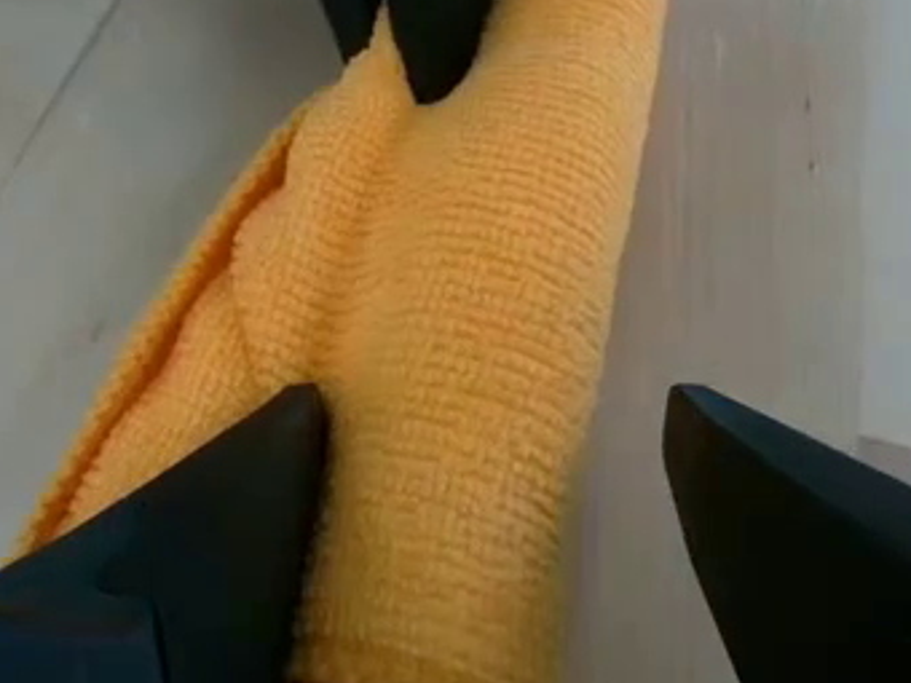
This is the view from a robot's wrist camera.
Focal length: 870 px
### What direction, left or right, puts the gripper in line with the orange cloth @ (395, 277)?
A: right
B: left
B: left

### How far is the orange cloth in front of your fingers, counting only the gripper's forward direction?
A: 1.0 cm
B: 2.1 cm
A: 1.0 cm

### How far should the fingers shift up or down, in the wrist frame, to be in line with the orange cloth, in cm?
Up: 1.6 cm

